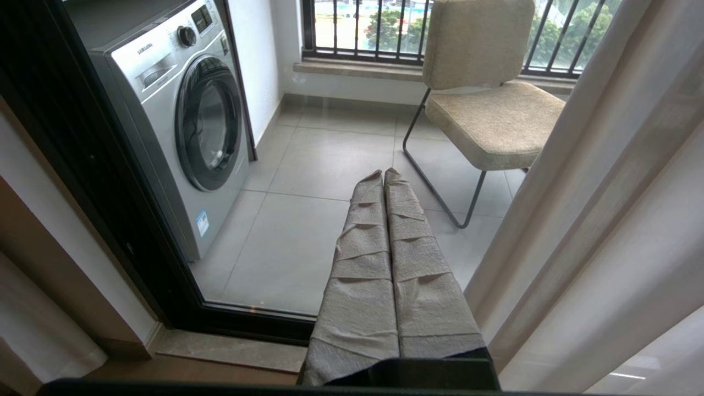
**From where this photo was taken, how far away is the silver washing machine at (181, 120)? Use a full sentence.**
From the lens, the silver washing machine at (181, 120) is about 1047 millimetres away.

**Farther one, pixel (291, 184) or pixel (199, 263)? Use a full sentence.**
Of pixel (291, 184) and pixel (199, 263), the more distant from the viewpoint is pixel (291, 184).

**What depth would a depth sensor at the camera report for pixel (185, 143)? Use a full sentence.**
From where the picture was taken, pixel (185, 143) is about 1078 millimetres away.

**Given 3000 millimetres, is pixel (197, 336) nearer the camera than that?**
Yes

**What's the as-the-crow-flies distance from pixel (197, 336) to the silver washing machine at (181, 120)? Use a full sentence.**
distance from pixel (197, 336) to the silver washing machine at (181, 120) is roughly 685 millimetres

**Along the viewing direction, how far away is pixel (529, 126)? Tell me briefly.**
Pixel (529, 126) has a depth from the camera of 1420 millimetres.

**How far away does pixel (181, 286) sit from the point where this was shot? Tell me briefly.**
The photo places pixel (181, 286) at a depth of 1066 millimetres.

